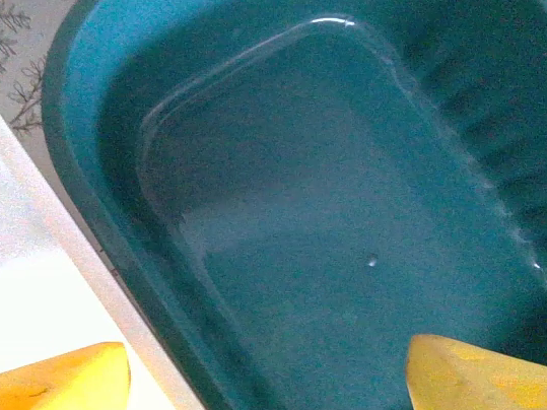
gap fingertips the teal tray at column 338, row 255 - 8.6 centimeters.
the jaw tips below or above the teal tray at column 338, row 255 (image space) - Below.
